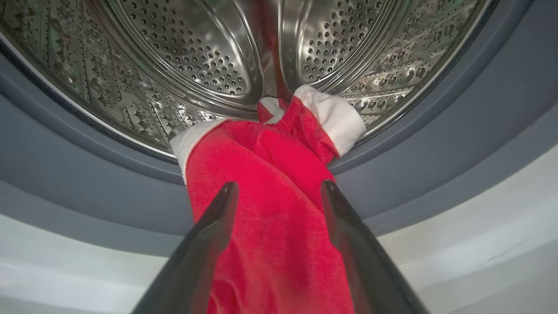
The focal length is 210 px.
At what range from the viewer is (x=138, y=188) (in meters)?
0.17

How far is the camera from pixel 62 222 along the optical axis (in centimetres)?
12.3

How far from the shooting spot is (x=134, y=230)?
0.14 meters

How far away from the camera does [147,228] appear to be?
146 millimetres

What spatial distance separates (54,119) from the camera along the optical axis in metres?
0.16

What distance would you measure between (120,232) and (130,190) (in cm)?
3.8

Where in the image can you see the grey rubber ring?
(87, 187)

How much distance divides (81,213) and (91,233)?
0.049 ft

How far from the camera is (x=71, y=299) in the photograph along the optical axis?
6.59 inches

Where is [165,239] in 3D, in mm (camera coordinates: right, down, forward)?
(-81, 50, 150)

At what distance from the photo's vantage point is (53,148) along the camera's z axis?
5.80 inches

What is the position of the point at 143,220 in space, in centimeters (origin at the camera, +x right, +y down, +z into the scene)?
(-9.7, 3.6, 14.9)

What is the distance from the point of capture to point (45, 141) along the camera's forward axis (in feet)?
0.48
